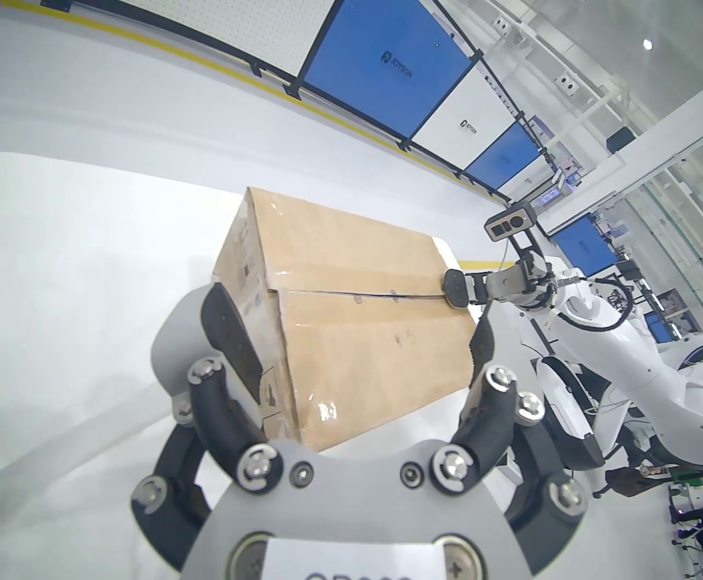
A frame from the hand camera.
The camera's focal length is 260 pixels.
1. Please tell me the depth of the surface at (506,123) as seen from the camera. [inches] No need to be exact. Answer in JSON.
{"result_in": 123}
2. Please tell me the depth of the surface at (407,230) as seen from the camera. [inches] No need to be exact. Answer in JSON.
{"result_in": 16}
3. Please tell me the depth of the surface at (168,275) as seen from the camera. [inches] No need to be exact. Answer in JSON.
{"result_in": 13}
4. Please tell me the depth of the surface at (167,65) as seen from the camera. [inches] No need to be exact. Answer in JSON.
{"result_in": 54}
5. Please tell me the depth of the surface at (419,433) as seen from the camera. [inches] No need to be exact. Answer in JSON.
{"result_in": 17}
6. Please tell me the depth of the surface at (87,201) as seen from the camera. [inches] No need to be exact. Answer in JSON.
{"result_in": 12}
